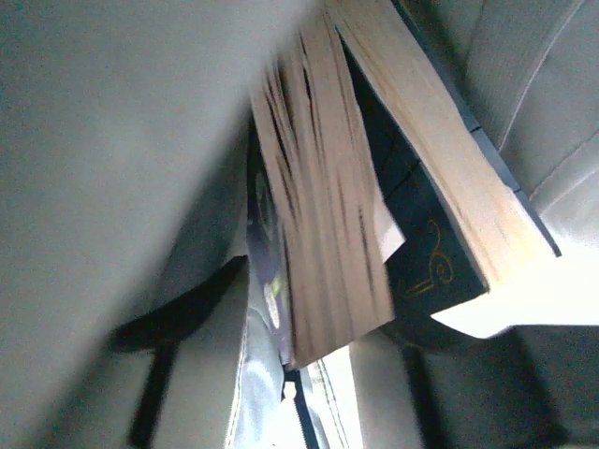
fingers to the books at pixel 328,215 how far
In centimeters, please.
Something like 6.2 cm.
